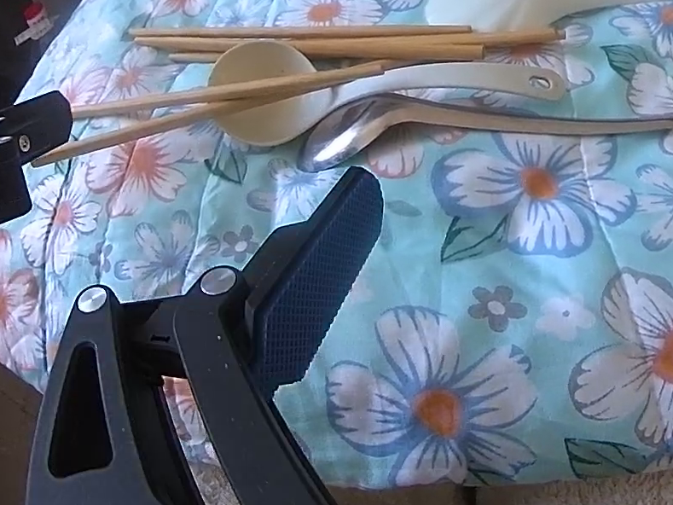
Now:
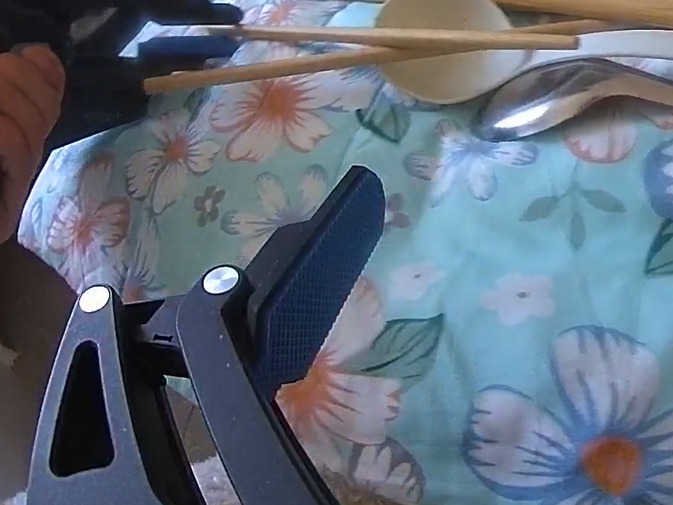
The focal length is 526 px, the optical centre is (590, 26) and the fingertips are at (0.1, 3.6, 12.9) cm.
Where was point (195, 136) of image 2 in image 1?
[76, 200]
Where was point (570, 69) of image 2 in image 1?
[366, 104]
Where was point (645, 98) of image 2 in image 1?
[425, 121]
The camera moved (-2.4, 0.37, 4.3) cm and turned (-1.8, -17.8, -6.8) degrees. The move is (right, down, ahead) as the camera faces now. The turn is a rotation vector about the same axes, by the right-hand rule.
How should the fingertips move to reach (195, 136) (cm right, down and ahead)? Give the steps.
Same point in image 1: (76, 200)
Lens distortion: too large to triangulate
Depth ≈ 18.0 cm
Right of the camera ≈ -17.4 cm
Down from the camera ≈ 4.9 cm
Offset = (right, down, depth) − fingertips = (-17.4, 4.9, 18.0) − (0.1, 3.6, 12.9) = (-17.5, 1.3, 5.1) cm
Would the fingertips close on that exact spot? no
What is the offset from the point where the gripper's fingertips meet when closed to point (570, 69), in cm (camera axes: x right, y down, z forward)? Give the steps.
Same point in image 1: (366, 104)
Lens distortion: too large to triangulate
Depth ≈ 19.0 cm
Right of the camera = (x − centre x) × depth / focal length = (570 − 590) × 19.0 / 526 = -0.7 cm
Down from the camera = (y − centre y) × depth / focal length = (69 − 26) × 19.0 / 526 = 1.6 cm
Offset = (right, down, depth) − fingertips = (-0.7, 1.6, 19.0) − (0.1, 3.6, 12.9) = (-0.8, -2.0, 6.1) cm
Would the fingertips close on that exact spot? no
